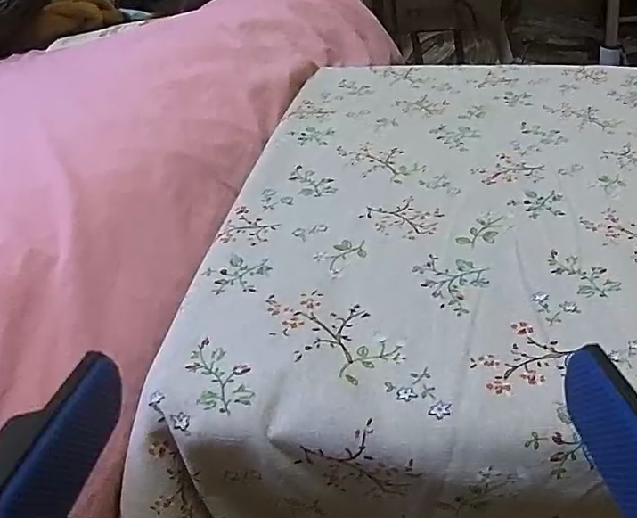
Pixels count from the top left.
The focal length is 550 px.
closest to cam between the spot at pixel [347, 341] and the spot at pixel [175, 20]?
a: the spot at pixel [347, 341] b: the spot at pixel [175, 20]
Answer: a
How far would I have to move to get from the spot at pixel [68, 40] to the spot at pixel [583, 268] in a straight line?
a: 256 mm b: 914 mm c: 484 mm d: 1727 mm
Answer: b
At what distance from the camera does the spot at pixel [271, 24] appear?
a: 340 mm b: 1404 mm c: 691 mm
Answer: c
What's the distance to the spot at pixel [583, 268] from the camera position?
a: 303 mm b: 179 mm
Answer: a
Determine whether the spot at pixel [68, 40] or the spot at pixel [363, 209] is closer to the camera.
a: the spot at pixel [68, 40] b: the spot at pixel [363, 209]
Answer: b
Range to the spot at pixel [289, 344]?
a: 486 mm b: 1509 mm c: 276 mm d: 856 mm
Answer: c
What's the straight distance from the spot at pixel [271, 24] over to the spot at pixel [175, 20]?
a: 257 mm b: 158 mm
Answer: b
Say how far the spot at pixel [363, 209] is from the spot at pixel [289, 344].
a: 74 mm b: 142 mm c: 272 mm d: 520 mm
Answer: b
